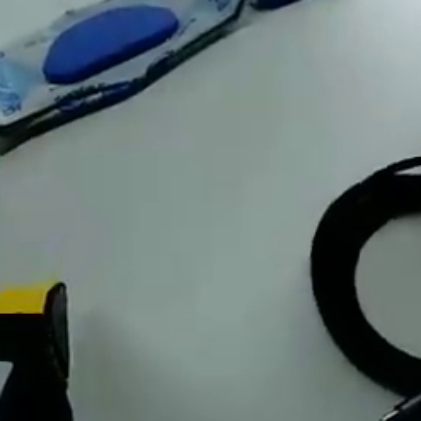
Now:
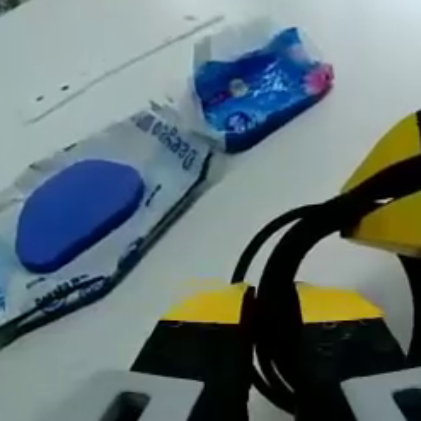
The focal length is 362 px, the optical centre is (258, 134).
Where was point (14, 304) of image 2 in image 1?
[31, 104]
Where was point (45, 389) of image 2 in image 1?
[40, 186]
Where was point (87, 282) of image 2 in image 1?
[112, 85]
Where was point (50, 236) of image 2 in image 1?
[79, 54]
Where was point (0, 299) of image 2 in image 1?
[17, 103]
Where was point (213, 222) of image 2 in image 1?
[241, 50]
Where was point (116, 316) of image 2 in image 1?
[135, 115]
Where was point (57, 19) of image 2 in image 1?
out of view
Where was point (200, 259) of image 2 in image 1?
[226, 73]
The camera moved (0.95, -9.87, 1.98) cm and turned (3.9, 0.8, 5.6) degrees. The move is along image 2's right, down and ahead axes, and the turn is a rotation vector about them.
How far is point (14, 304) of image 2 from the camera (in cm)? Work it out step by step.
Match in image 1: (31, 104)
Lens distortion: too large to triangulate
Depth ≈ 17.4 cm
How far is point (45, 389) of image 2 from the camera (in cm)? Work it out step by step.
Match in image 1: (40, 186)
Lens distortion: too large to triangulate
Depth ≈ 14.4 cm
